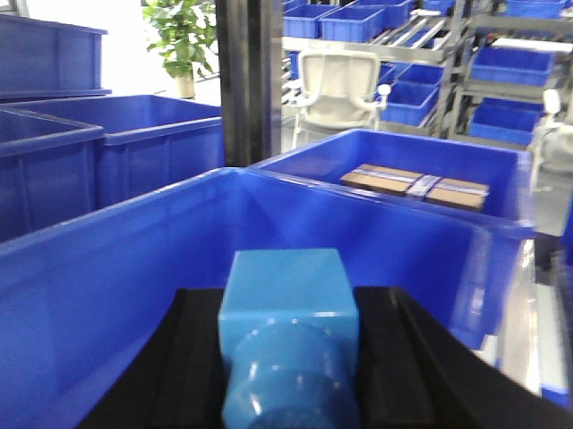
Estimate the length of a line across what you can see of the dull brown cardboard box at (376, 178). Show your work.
Physical span ≈ 12.7 cm
Edge pixels: (346, 174), (411, 184)
Span in the image = √((411 - 346)² + (184 - 174)²) = 66 px
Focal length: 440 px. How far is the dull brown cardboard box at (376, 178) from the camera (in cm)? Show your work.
Distance = focal length · physical span / span in the image = 440 · 12.7 / 66 = 84.7 cm
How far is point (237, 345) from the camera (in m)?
0.09
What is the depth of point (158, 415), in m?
0.07
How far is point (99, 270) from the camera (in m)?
0.41
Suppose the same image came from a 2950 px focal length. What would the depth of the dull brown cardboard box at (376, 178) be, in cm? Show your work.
Distance = focal length · physical span / span in the image = 2950 · 12.7 / 66 = 567.7 cm
